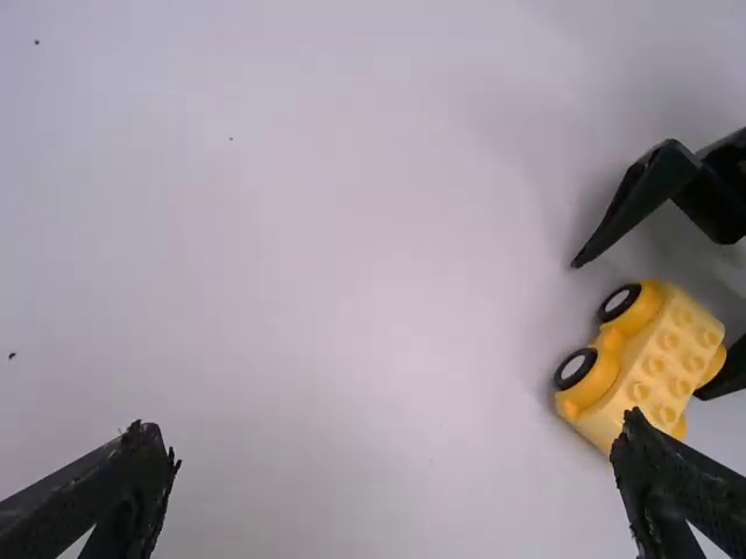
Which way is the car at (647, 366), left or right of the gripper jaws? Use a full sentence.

For alignment with the car at (647, 366), the direction of travel is right.

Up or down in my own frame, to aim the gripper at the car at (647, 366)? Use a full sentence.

To aim directly at the car at (647, 366), the end effector must shift, in its own frame, down.

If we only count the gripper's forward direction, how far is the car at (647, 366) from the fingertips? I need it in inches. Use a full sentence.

Depth-wise, along the approach, the car at (647, 366) lies in front of the fingers by 4.2 in.

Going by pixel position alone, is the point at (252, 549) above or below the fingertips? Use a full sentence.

In the photo, the point at (252, 549) is below the fingertips.

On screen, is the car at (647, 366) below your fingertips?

No.

